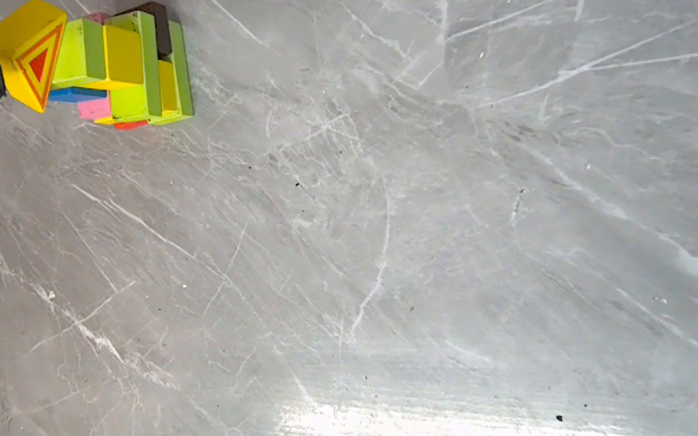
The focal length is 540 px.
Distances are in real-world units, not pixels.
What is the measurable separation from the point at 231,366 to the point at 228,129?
0.506ft

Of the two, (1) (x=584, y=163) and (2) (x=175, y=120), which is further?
(2) (x=175, y=120)

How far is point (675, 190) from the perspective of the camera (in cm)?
27.9

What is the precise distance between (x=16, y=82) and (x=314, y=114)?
169 mm

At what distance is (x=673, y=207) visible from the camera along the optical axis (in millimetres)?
281

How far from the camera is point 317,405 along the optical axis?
13.98 inches

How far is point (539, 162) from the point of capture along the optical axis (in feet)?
0.974

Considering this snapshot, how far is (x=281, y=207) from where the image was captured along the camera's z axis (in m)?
0.348

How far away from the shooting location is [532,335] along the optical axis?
1.008 feet

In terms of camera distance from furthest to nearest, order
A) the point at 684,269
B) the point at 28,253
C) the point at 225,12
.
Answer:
the point at 28,253 → the point at 225,12 → the point at 684,269

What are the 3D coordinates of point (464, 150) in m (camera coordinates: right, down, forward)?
(0.062, -0.035, 0.309)

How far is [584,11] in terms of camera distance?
11.16 inches

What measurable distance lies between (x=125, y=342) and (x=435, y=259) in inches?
9.75

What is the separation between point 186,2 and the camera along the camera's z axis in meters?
0.356

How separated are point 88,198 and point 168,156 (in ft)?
0.275

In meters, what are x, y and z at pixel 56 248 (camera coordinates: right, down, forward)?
(-0.240, 0.023, 0.419)

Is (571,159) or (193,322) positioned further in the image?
(193,322)

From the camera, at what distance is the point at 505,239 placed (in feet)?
1.006

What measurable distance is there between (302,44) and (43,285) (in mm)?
291

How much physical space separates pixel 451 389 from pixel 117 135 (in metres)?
0.283

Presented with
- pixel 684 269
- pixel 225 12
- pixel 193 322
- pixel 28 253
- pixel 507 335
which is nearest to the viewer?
pixel 684 269

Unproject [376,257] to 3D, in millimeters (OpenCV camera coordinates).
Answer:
(14, 22, 331)

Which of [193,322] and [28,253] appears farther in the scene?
[28,253]
